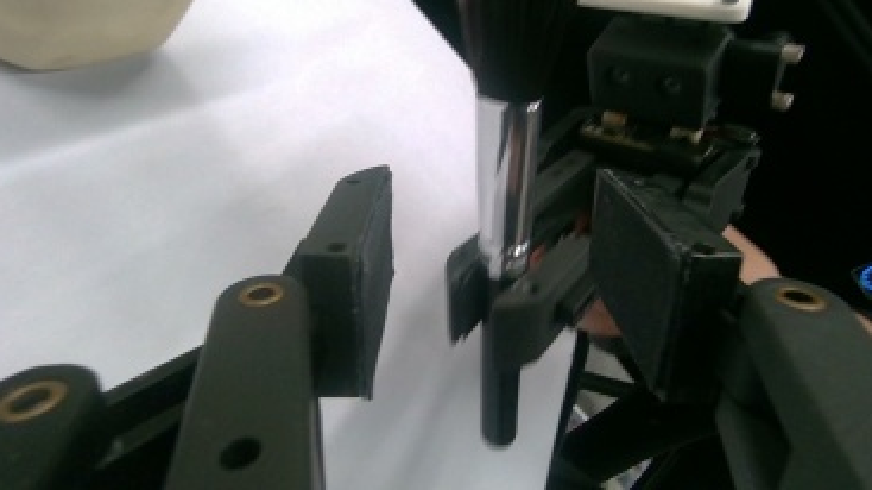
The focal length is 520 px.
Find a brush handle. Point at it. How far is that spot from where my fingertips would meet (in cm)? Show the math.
Where the fingertips would meet: at (487, 213), depth ≈ 11.2 cm
Brush handle: at (507, 120), depth ≈ 11.8 cm
Ahead = object depth − fingertip depth = 11.8 − 11.2 = 0.6 cm
Right of the fingertips ≈ 0.5 cm
Down from the fingertips ≈ -2.1 cm
Distance = √(ahead² + right² + down²) = √(0.6² + 0.5² + (-2.1)²) = 2.2 cm
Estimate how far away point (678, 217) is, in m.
0.082
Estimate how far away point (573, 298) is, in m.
0.139
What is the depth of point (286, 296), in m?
0.071
